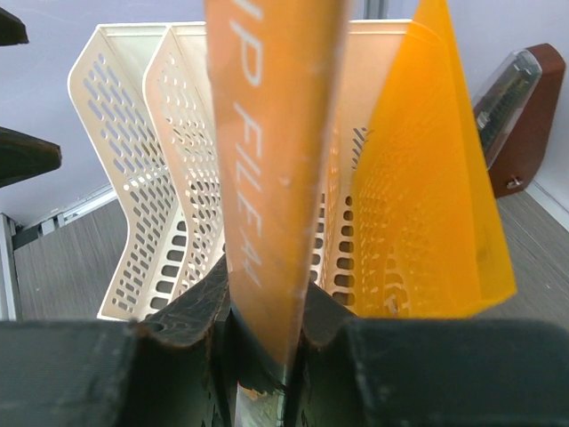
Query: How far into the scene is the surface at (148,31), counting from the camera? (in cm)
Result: Maybe 37.8 cm.
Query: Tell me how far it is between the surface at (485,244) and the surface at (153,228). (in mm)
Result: Estimated: 438 mm.
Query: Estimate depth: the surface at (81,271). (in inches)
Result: 22.0 in from the camera.
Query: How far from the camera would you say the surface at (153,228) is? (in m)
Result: 0.523 m, roughly.
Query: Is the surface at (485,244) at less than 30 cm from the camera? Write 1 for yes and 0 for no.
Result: 1
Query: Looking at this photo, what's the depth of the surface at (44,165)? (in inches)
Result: Close to 6.8 in.
